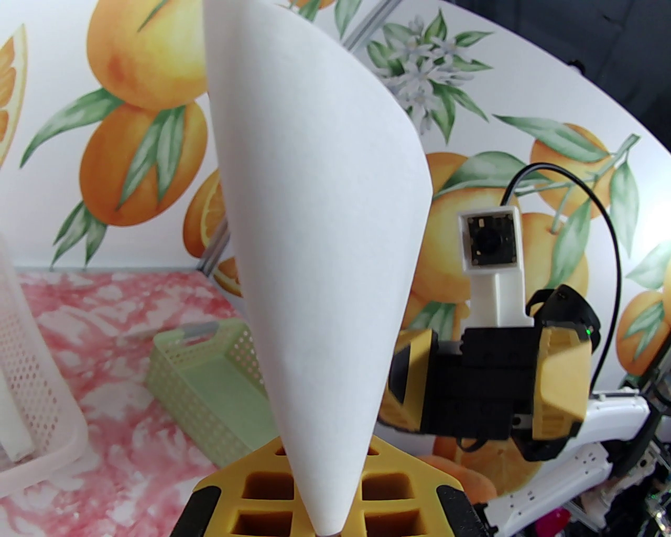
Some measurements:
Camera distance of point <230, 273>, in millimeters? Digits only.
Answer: 869
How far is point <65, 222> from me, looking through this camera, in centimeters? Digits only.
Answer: 46.9
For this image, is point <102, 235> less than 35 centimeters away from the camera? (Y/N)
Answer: N
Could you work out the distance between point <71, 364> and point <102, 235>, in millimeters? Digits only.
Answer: 289
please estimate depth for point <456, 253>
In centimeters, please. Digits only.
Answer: 66.4
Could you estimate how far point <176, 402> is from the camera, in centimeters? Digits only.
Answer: 40.0
